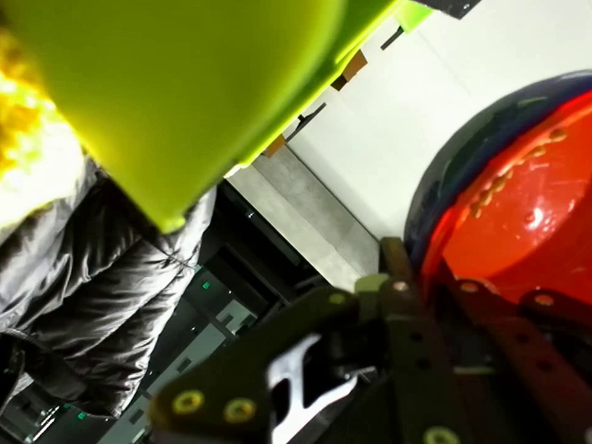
<question>Give me the difference in range between the point at 392,89 and the point at 24,166, the first being farther. Use centimetres.</question>
<answer>380cm</answer>
<question>Give me the difference in range between the point at 294,220 and the point at 478,383, the first being farther. Use centimetres.</question>
<answer>452cm</answer>
<question>Give me the difference in range between the point at 234,321 and the point at 550,279, the first being farther. Use centimetres.</question>
<answer>450cm</answer>
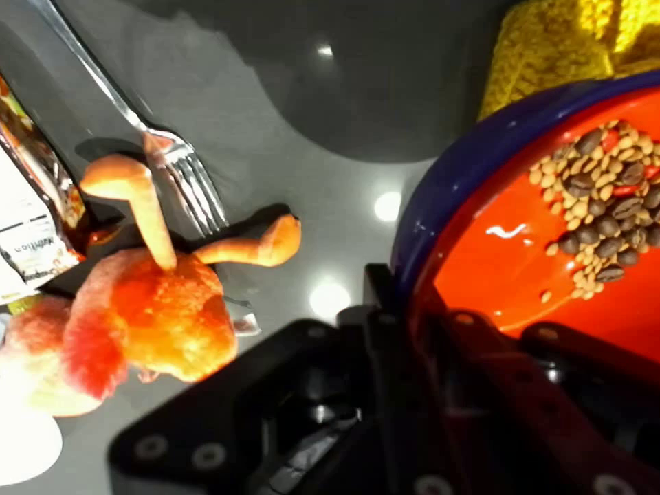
<question>Give me the difference in range between the orange plush toy @ 163,309 and the bowl @ 493,257, the first being farther. Use centimetres.</question>
<answer>10cm</answer>
<question>Give me the difference in range between the point at 73,166 and the point at 383,431, the first being farther. Use centimetres.</question>
<answer>21cm</answer>
<question>Give me the difference in range between the point at 115,365 and the point at 621,196, the first being farther. Use centimetres.</question>
<answer>11cm</answer>
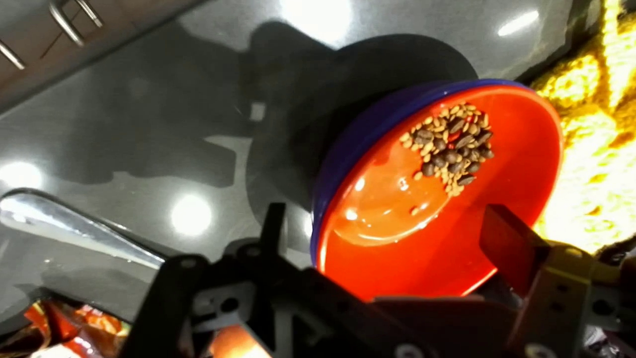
<question>Give me the difference in range between the orange bowl @ 397,266 and the point at 106,281, the first being farther. Use centimetres.</question>
<answer>3cm</answer>
<question>Give me the difference in range between the point at 539,179 and the point at 103,144, the first being farther. Use centimetres.</question>
<answer>4cm</answer>
